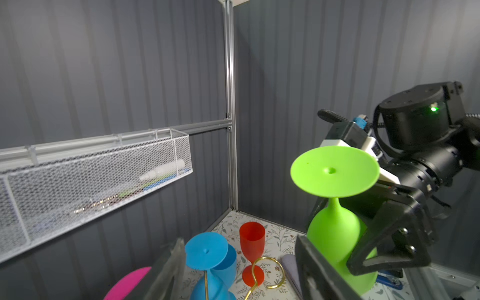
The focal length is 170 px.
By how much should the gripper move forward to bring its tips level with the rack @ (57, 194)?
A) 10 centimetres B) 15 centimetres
B)
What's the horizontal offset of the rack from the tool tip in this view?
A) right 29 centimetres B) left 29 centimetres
B)
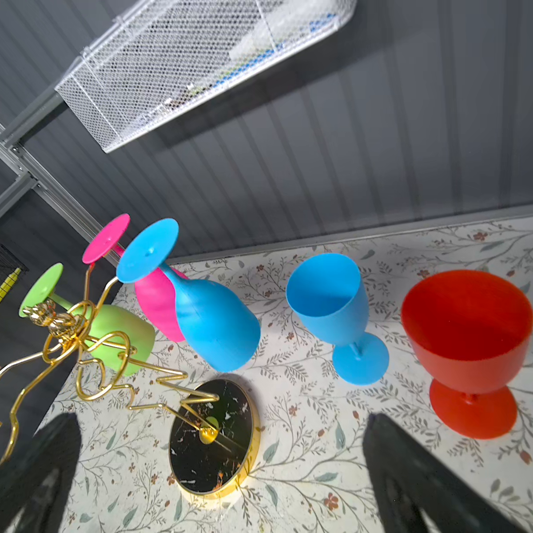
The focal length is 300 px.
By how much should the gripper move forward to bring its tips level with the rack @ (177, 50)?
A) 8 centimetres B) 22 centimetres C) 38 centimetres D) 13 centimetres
C)
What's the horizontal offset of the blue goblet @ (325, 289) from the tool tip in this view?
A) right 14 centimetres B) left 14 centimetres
A)
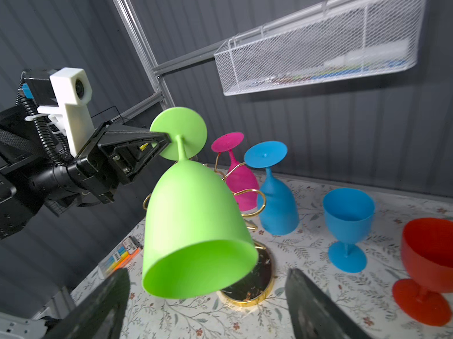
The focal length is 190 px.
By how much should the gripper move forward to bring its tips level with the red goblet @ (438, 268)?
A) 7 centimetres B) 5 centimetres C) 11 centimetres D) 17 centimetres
C)
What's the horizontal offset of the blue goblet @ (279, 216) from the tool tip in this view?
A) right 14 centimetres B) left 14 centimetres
A)
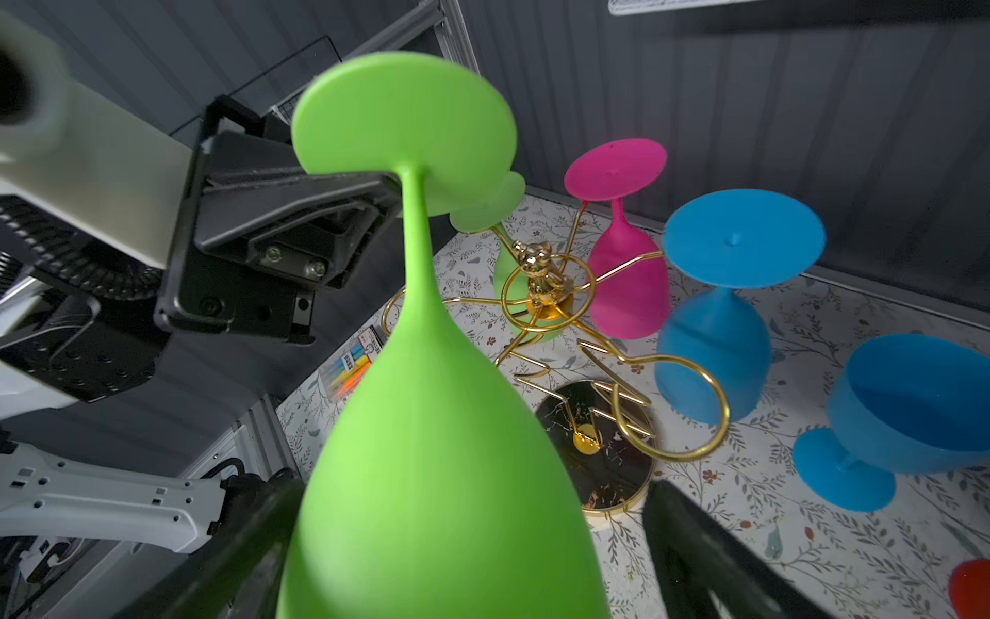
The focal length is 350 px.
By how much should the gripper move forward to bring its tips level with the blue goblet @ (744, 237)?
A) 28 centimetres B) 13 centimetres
B)
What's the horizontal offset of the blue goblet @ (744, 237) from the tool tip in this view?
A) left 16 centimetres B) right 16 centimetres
B)
